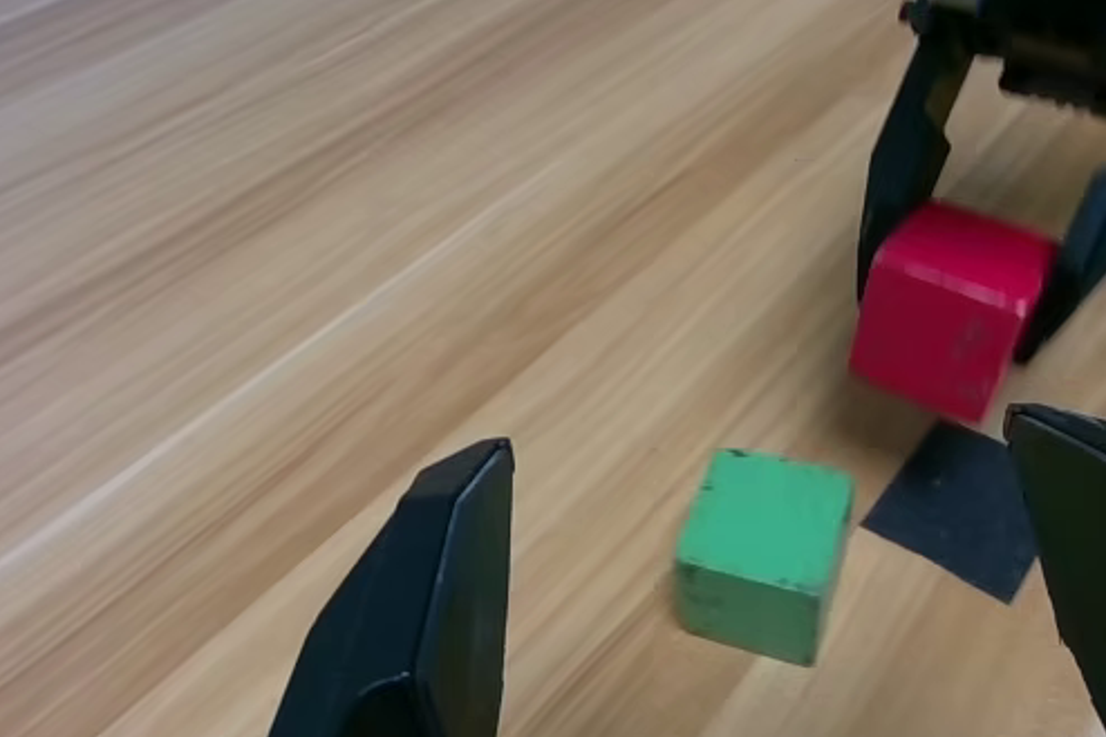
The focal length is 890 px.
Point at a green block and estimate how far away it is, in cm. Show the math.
Position in the image: (766, 552)
Opposite edges: (736, 645), (783, 458)
Size in the image = √((783 − 736)² + (645 − 458)²) = 193 px
Actual size ≈ 5.4 cm
Distance from the camera = focal length × actual size / size in the image = 890 × 5.4 / 193 = 24.9 cm
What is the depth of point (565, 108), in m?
0.449
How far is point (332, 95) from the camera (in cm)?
45.9
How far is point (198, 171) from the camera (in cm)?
42.5
